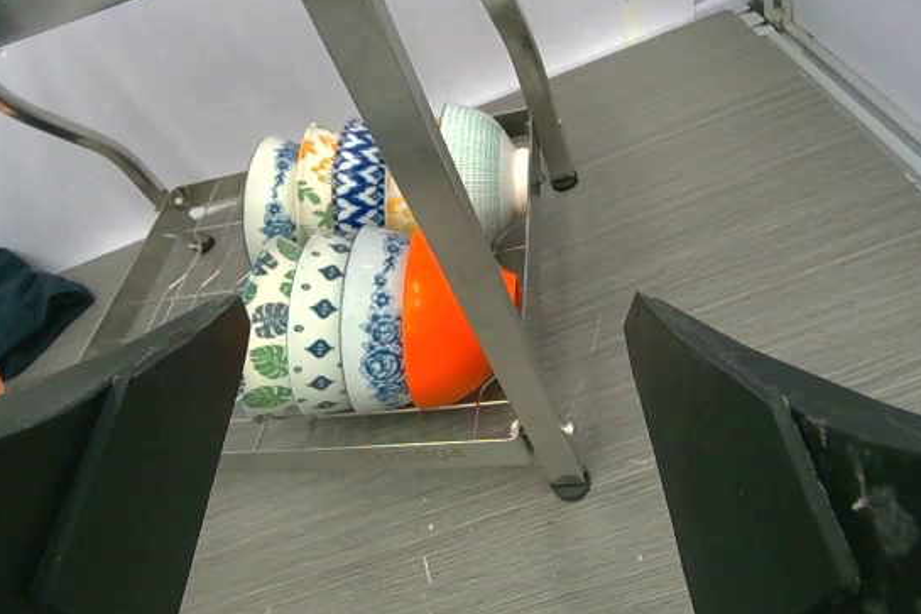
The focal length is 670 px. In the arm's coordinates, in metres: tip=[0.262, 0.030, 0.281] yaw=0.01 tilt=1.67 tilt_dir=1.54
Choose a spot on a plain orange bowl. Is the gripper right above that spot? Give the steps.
Plain orange bowl: pixel (446, 364)
Going straight down, the gripper lands: below the image
Error right in the image ≈ -0.061 m
Error up in the image ≈ 0.114 m
Image right, in the arm's axes = (cos(yaw), sin(yaw)) = (cos(0.01), sin(0.01)) = (1.000, 0.010)
Image up, in the arm's axes = (-sin(yaw), cos(yaw)) = (-0.010, 1.000)
Move = error right · image right + error up · image up = -0.061 · (1.000, 0.010) + 0.114 · (-0.010, 1.000) = (-0.062, 0.113) m
Goal = tip + move = (0.262, 0.030) + (-0.062, 0.113) = (0.200, 0.143) m
Distance to move = √((-0.062)² + 0.113²) = 0.129 m
Lined up (within 0.02 m)? 0.129 ≥ 0.02, so no
